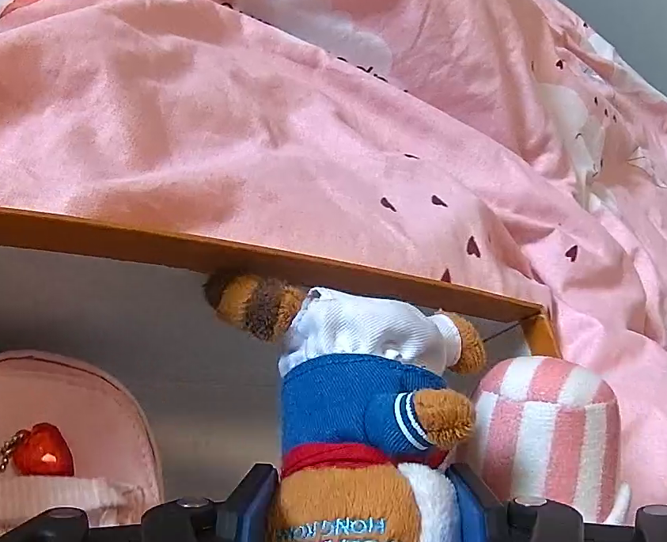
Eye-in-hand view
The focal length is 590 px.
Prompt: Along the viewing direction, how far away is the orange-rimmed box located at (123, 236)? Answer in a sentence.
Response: The camera sees the orange-rimmed box located at (123, 236) at a depth of 153 millimetres.

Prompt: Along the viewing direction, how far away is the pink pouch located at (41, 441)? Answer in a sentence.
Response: The pink pouch located at (41, 441) sits 169 millimetres from the camera.

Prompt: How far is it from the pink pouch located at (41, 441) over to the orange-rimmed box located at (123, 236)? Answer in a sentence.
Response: The real-world distance between the pink pouch located at (41, 441) and the orange-rimmed box located at (123, 236) is approximately 75 millimetres.

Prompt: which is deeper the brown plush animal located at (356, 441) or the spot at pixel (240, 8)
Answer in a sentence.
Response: Of the brown plush animal located at (356, 441) and the spot at pixel (240, 8), the camera is farther from the spot at pixel (240, 8).

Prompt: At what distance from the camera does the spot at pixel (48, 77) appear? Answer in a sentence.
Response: The z-distance from the camera to the spot at pixel (48, 77) is 257 millimetres.

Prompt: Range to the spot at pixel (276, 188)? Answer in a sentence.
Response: The camera sees the spot at pixel (276, 188) at a depth of 292 millimetres.

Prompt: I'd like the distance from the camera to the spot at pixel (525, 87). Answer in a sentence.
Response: In camera coordinates, the spot at pixel (525, 87) has a depth of 518 millimetres.

